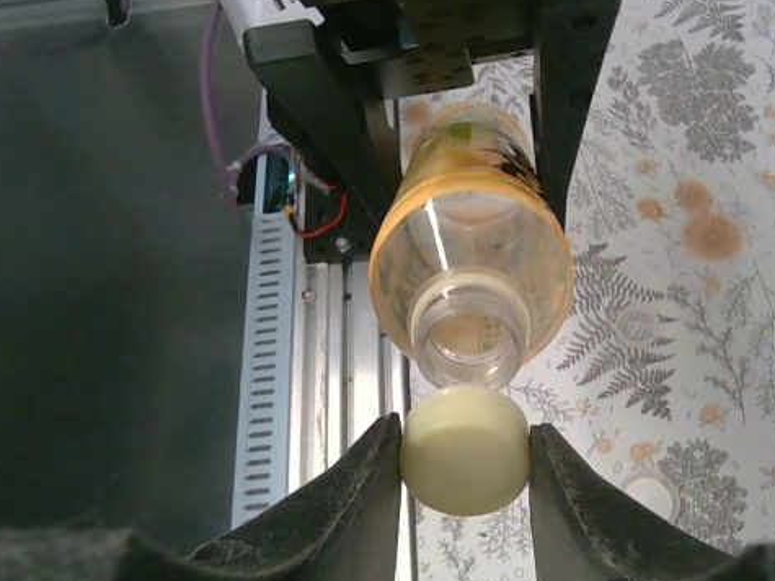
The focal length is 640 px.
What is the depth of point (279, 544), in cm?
7.7
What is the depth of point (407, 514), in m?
0.453
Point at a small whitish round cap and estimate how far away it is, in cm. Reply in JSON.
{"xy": [465, 438], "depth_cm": 13.6}
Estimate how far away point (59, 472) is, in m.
0.487
